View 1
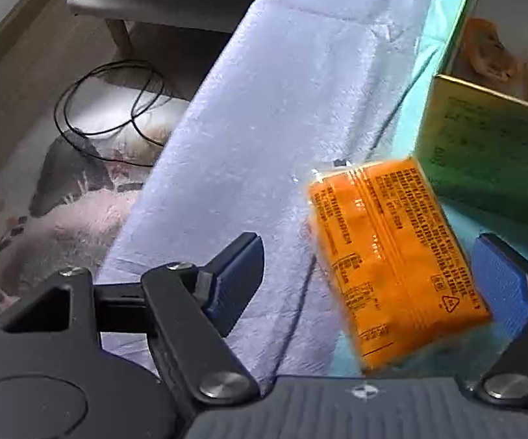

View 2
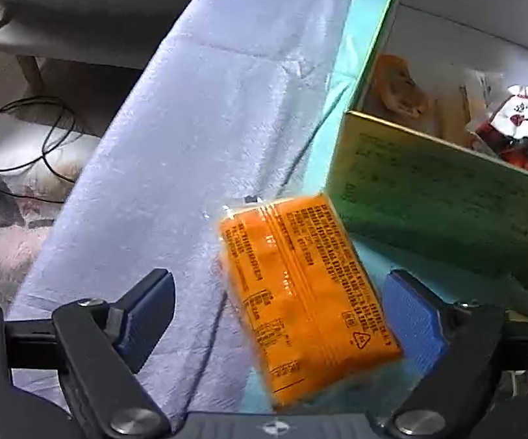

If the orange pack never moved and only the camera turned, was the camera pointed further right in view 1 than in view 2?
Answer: No.
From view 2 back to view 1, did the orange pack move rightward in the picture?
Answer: Yes.
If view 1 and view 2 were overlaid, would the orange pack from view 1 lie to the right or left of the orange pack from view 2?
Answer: Right.
